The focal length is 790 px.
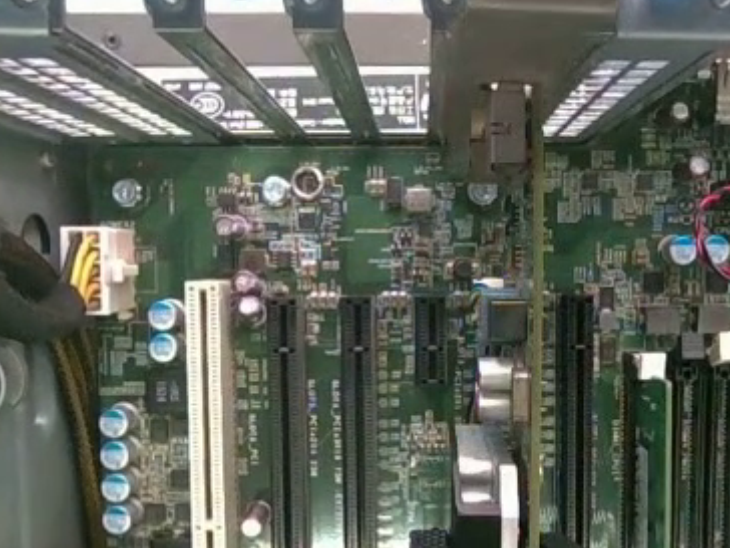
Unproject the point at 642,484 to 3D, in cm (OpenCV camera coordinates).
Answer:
(8.1, 6.1, 22.0)

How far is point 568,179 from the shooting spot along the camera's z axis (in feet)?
0.73

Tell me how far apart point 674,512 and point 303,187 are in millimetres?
143

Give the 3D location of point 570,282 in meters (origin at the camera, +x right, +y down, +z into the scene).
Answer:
(0.059, 0.002, 0.223)

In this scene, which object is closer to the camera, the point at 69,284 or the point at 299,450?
the point at 69,284

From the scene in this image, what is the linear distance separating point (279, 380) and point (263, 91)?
0.09m

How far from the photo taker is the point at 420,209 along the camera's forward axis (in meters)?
0.22

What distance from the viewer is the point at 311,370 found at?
0.23m

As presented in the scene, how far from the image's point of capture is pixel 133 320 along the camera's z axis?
230mm

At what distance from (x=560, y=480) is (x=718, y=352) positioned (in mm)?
58

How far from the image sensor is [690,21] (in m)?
0.11

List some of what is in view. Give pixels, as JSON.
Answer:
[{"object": "gpu", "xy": [506, 482]}]

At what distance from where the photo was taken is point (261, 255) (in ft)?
0.75

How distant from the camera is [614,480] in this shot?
0.726 feet

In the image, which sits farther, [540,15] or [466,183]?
[466,183]

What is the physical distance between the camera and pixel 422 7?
118 millimetres

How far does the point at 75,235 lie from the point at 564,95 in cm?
12.6

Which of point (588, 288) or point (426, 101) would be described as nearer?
point (426, 101)
